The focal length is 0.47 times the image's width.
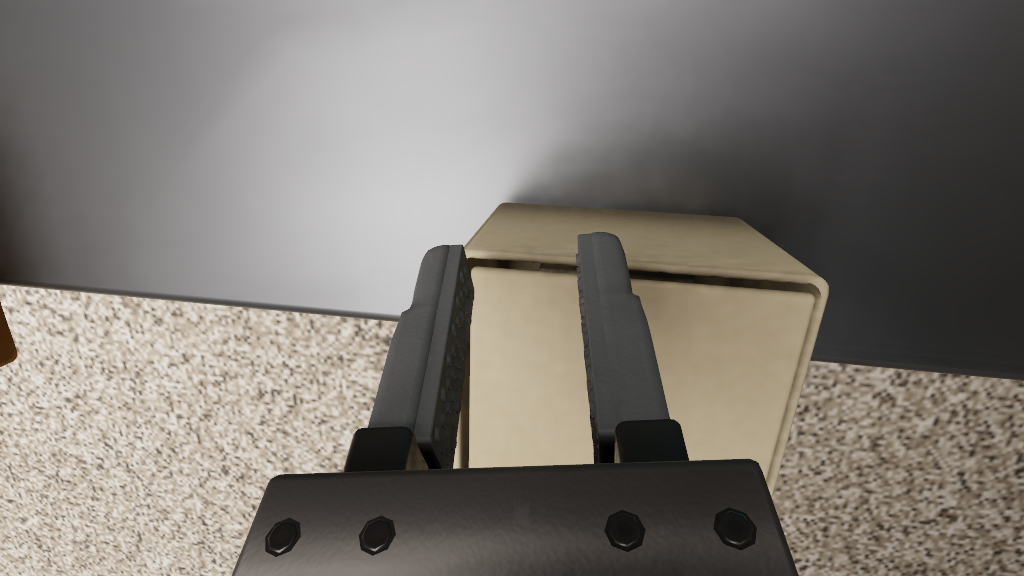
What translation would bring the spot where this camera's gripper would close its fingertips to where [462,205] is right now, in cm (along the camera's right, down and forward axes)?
(-2.8, -3.5, 12.4)

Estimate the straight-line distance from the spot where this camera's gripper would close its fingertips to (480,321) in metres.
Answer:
0.04

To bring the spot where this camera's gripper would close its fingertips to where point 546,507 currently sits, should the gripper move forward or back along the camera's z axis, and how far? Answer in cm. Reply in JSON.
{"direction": "back", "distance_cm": 6.6}

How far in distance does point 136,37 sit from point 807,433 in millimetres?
1396

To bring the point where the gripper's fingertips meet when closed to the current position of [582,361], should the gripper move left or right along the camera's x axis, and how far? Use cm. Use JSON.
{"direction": "right", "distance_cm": 2.0}

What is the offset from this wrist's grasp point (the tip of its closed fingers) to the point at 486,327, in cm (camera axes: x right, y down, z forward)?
(-1.1, 1.9, 3.4)

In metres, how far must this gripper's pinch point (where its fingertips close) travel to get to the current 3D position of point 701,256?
0.07

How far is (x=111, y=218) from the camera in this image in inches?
11.14

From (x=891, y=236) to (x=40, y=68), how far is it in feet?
1.41

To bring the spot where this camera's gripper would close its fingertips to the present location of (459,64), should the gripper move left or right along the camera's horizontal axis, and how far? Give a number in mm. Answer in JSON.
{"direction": "left", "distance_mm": 27}

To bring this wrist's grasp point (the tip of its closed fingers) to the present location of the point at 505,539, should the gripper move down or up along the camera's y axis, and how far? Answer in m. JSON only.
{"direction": "down", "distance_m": 0.038}

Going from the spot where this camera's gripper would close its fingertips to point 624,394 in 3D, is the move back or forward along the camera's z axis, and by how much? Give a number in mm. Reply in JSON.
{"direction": "back", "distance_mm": 44}

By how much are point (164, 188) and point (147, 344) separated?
4.549 feet

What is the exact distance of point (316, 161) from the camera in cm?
25.6

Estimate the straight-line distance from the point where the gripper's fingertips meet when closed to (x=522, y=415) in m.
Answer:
0.07

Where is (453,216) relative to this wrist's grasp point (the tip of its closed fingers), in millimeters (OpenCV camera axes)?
(-33, -30, 126)

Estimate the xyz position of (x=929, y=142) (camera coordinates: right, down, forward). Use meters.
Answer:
(0.181, -0.063, 0.217)

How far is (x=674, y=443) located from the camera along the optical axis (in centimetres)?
7.8

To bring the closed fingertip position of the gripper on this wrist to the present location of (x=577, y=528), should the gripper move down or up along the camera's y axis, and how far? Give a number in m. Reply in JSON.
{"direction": "down", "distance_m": 0.036}

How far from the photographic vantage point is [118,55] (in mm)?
251
